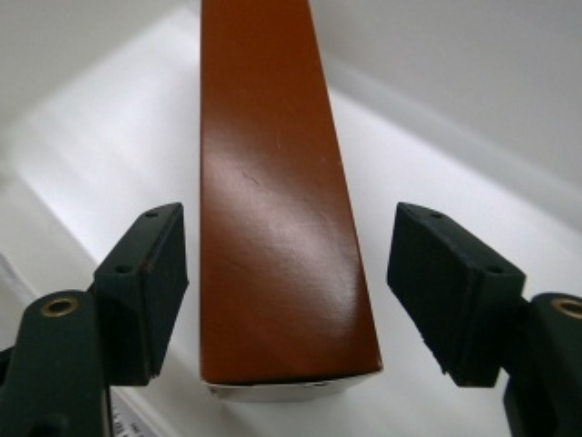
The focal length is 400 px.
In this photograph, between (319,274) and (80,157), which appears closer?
(319,274)

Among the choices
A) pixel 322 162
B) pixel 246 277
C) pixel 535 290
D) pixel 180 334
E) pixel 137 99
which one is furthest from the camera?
pixel 137 99

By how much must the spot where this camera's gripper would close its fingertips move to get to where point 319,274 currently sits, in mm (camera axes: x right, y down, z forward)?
(10, 7, 1)

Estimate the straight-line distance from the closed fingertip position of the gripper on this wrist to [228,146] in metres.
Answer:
0.043

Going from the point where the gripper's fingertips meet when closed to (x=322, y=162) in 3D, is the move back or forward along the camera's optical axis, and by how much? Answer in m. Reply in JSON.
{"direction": "forward", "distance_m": 0.021}

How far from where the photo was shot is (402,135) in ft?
0.707

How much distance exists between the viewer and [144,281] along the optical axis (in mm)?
71

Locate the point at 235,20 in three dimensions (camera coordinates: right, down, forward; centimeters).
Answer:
(-2.4, -8.3, 16.4)

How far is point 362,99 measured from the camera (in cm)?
22.5

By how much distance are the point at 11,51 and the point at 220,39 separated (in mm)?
106

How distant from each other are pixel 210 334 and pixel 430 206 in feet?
0.437

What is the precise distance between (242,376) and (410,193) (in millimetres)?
132

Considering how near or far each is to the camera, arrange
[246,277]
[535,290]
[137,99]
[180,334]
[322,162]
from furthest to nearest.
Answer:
[137,99]
[535,290]
[180,334]
[322,162]
[246,277]

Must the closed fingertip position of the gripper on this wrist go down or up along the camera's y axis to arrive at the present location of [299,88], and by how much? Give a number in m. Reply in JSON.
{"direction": "up", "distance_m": 0.057}

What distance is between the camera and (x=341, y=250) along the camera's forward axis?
11.8 cm

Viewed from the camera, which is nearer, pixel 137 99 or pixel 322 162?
pixel 322 162

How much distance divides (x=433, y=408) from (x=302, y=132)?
0.113 metres

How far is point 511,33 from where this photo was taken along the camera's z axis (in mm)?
177

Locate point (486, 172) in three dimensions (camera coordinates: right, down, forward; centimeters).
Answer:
(9.8, -2.3, 20.9)

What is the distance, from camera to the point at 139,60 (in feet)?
0.740

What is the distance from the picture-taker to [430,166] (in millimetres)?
207

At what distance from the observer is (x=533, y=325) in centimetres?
6.9

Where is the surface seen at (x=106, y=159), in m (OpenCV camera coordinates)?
(-0.094, -0.030, 0.192)

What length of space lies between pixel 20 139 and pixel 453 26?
0.724 ft

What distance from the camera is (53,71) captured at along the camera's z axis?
19.9 cm

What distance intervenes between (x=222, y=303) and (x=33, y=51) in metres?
0.172
